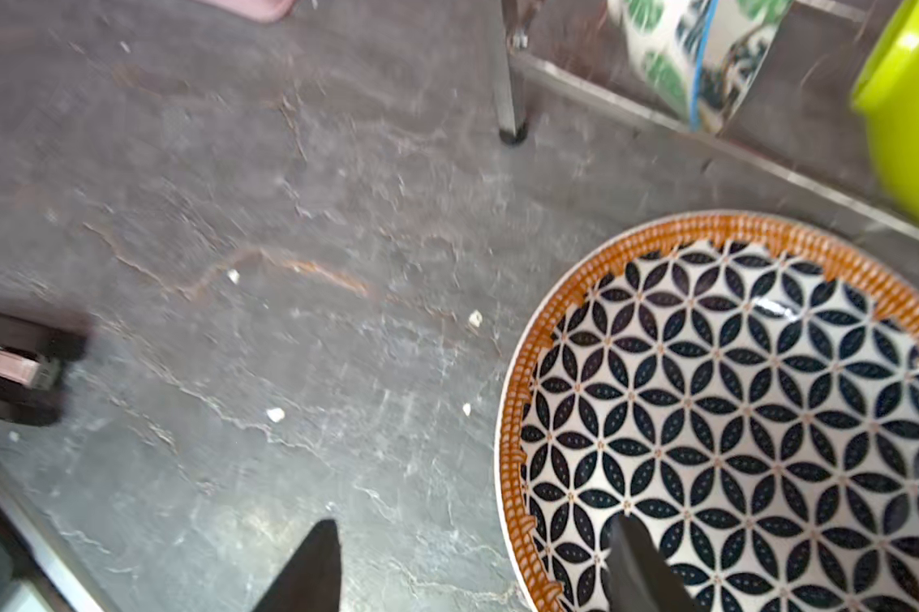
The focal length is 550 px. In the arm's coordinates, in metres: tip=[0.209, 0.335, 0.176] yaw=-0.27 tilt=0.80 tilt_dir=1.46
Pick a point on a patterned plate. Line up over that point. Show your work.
Patterned plate: at (769, 442)
Going straight down, the gripper lands at: (516, 484)
Offset right in the picture ≈ 0.112 m
Offset up in the picture ≈ 0.014 m
Picture right, in the arm's axes = (cos(yaw), sin(yaw)) = (cos(-0.27), sin(-0.27)) = (0.964, -0.267)
Picture up, in the arm's axes = (-sin(yaw), cos(yaw)) = (0.267, 0.964)
Move = offset right · picture right + offset up · picture up = 0.112 · (0.964, -0.267) + 0.014 · (0.267, 0.964) = (0.112, -0.016) m
New position = tip + move = (0.209, 0.335) + (0.112, -0.016) = (0.321, 0.319) m
Length of the move = √(0.112² + (-0.016)²) = 0.113 m
Lined up to begin with (within 0.02 m)? 0.113 ≥ 0.02, so no
